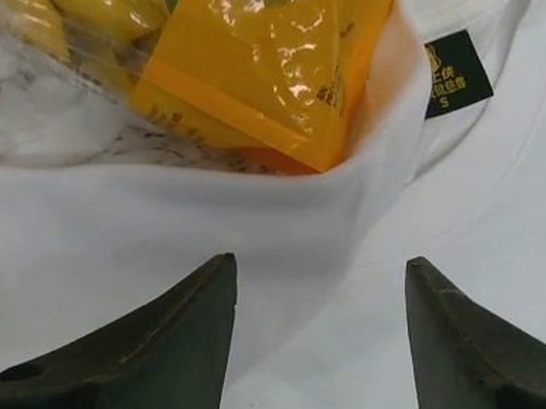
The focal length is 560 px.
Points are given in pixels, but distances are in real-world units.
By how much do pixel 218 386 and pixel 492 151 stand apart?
0.17m

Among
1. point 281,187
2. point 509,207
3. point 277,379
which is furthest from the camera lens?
point 509,207

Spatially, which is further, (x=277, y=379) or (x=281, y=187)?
(x=277, y=379)

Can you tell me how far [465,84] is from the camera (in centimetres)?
21.5

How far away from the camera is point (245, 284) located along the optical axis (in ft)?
0.69

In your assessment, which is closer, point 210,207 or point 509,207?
point 210,207

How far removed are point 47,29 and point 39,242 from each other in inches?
2.97

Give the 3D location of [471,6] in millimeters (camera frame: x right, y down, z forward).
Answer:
(83, -83, 224)

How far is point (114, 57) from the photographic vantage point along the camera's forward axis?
13.9cm

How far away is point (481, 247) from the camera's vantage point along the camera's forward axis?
239mm

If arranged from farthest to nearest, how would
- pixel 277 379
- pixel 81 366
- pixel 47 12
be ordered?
1. pixel 277 379
2. pixel 47 12
3. pixel 81 366

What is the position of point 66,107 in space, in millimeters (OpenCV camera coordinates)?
(-68, -32, 194)

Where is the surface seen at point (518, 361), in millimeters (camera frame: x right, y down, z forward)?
(35, 22, 75)

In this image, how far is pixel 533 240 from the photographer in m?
0.25

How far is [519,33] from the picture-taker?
23.0 cm

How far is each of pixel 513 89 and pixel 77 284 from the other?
191mm

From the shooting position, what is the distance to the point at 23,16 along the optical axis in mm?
135

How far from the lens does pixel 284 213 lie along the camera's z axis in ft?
0.61

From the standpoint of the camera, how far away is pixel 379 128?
0.17 m

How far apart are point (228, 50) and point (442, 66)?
112 millimetres

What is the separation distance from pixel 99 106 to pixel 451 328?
0.484 feet

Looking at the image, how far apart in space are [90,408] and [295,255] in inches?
5.73
